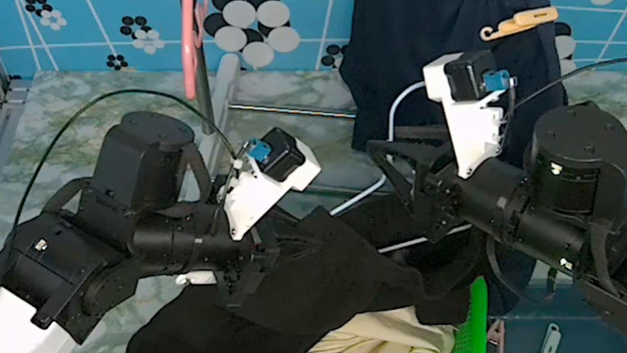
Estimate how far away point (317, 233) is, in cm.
63.4
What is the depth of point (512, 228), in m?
0.516
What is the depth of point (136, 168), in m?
0.488
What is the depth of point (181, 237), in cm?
55.1
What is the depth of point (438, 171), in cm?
54.2
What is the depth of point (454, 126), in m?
0.530
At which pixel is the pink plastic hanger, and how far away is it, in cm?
(189, 48), 70.9 cm
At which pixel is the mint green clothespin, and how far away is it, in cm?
(550, 350), 89.0 cm
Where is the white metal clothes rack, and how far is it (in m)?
(215, 72), 1.191 m
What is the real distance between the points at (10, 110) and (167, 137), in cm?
81.2
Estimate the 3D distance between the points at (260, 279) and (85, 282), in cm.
16.2
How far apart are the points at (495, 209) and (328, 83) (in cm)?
73.0
